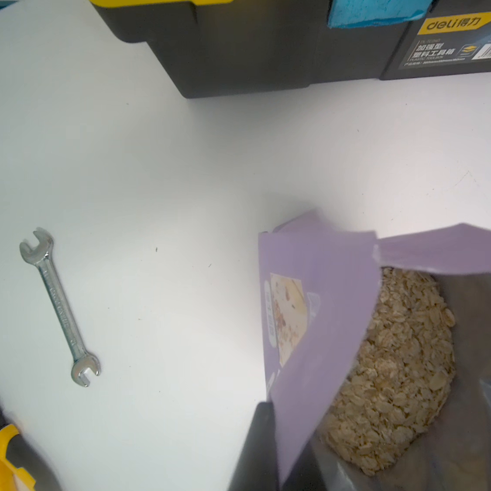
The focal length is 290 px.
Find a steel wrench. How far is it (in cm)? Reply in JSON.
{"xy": [38, 257], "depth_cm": 29.0}
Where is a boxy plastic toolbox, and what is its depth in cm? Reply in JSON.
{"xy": [233, 39], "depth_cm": 20.9}
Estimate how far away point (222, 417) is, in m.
0.282
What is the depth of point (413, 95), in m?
0.297
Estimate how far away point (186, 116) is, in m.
0.300
